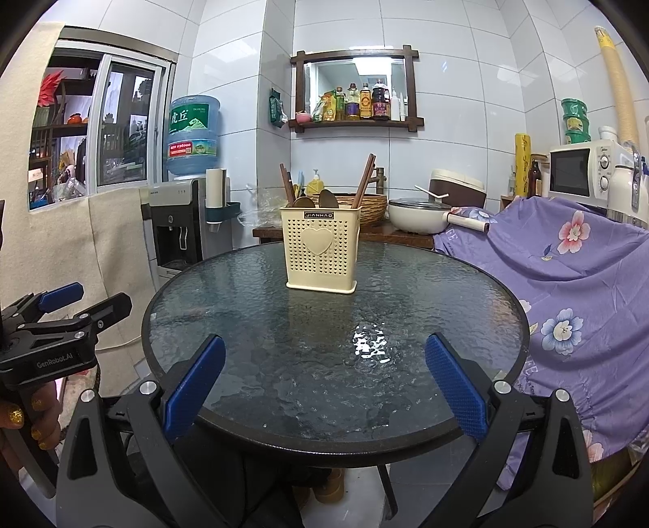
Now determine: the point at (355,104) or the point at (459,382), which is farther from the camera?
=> the point at (355,104)
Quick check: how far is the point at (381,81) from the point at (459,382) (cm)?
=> 150.8 cm
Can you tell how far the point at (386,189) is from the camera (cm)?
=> 134.4 cm
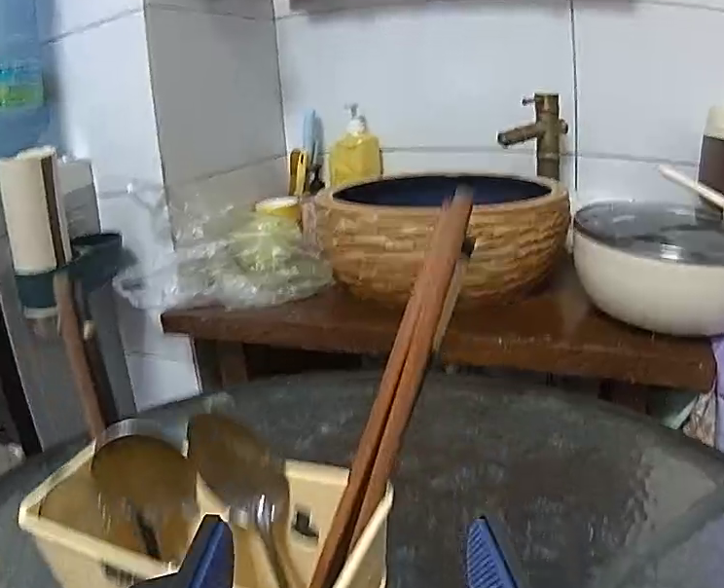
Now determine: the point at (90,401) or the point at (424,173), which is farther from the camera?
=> the point at (424,173)
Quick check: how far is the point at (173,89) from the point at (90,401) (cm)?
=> 78.0 cm
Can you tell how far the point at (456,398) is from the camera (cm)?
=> 59.4 cm
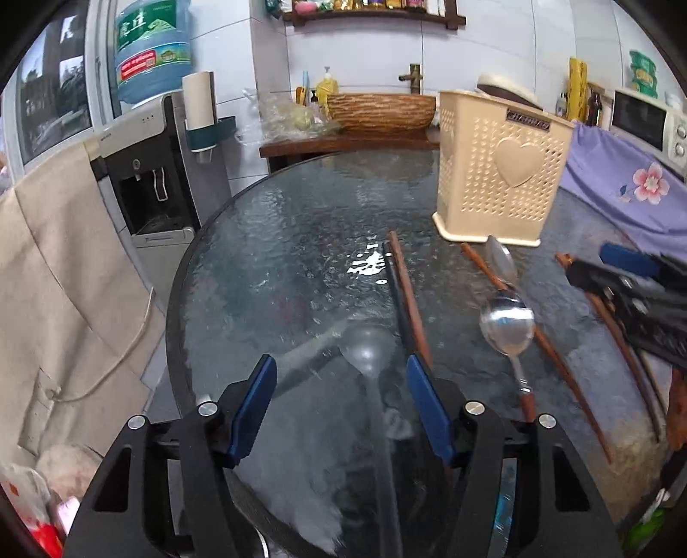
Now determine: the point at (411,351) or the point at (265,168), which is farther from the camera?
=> the point at (265,168)
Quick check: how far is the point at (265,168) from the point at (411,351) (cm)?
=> 86.7 cm
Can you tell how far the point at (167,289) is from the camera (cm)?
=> 86.1 cm
